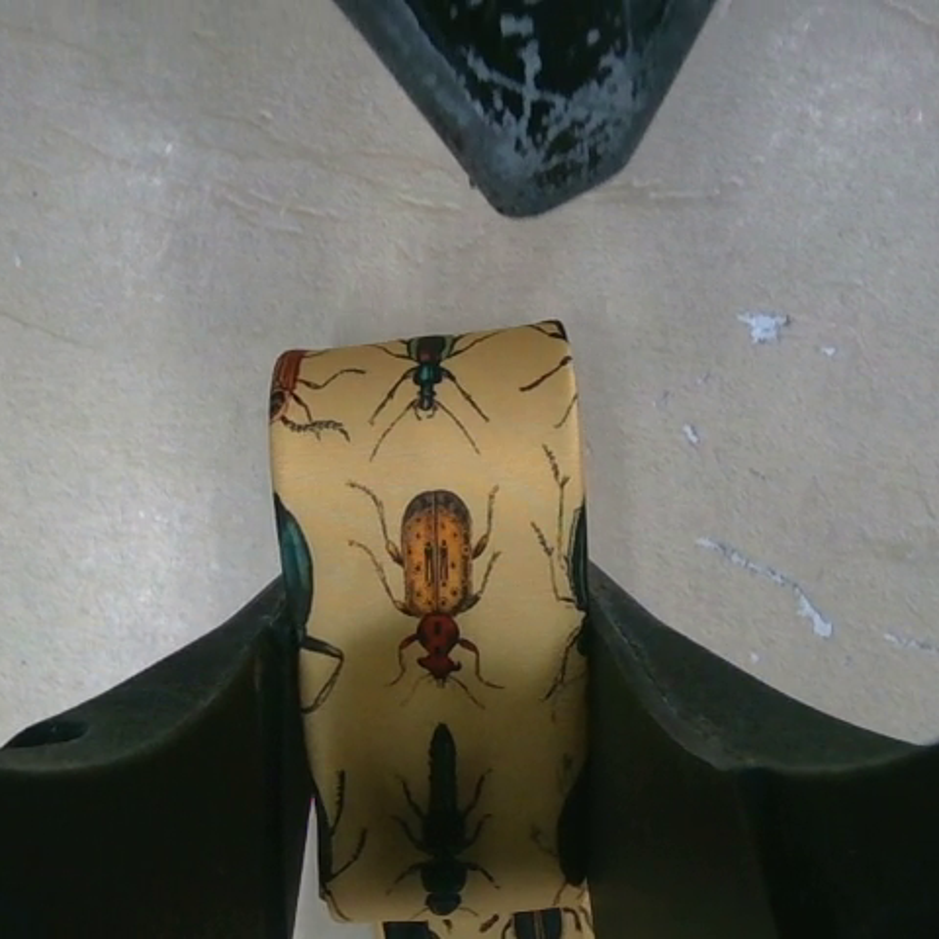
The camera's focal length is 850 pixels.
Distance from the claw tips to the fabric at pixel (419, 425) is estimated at 0.043 m.
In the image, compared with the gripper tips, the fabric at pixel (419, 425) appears higher.
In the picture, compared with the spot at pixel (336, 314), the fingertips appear lower.
